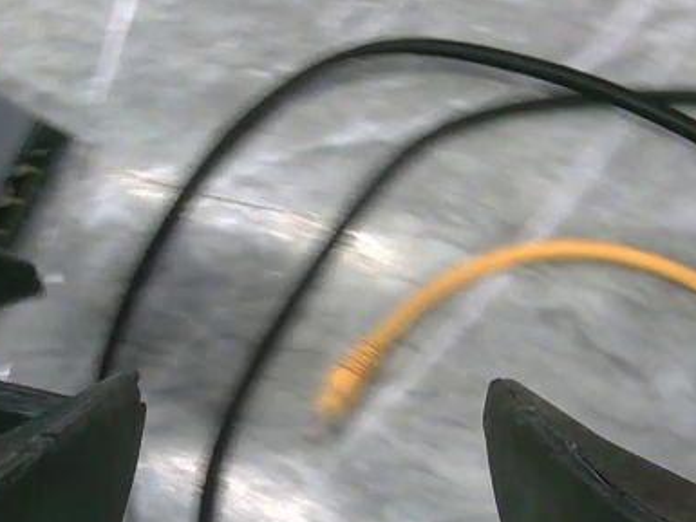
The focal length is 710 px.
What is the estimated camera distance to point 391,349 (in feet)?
0.865

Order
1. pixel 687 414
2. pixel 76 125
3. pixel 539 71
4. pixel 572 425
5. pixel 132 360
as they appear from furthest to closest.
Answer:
1. pixel 76 125
2. pixel 132 360
3. pixel 539 71
4. pixel 687 414
5. pixel 572 425

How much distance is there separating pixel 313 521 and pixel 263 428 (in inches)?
1.55

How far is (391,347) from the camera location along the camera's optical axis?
26.4 cm

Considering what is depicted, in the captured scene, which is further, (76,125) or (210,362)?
(76,125)

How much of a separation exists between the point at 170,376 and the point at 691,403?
7.55 inches

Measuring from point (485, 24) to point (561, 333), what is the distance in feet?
0.389

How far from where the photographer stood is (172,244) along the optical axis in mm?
288

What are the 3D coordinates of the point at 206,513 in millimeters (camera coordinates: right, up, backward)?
(-54, -98, -267)

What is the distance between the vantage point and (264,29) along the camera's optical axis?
0.960 ft

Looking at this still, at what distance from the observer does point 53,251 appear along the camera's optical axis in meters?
0.300

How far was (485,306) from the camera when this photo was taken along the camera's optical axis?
10.19 inches

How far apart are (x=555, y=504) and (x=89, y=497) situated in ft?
0.245

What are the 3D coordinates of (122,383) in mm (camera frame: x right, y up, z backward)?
(-44, -24, -136)

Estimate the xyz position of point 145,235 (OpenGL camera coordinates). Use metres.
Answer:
(-0.083, 0.010, -0.292)

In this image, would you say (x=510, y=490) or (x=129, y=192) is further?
(x=129, y=192)

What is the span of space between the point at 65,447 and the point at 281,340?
0.168 meters

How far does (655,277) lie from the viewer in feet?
0.814

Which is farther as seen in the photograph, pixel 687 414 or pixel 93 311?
pixel 93 311

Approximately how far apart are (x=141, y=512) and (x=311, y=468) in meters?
0.073

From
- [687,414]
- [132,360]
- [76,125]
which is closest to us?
[687,414]

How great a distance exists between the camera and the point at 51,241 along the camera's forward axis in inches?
11.84

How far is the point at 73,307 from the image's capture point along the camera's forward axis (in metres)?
0.294
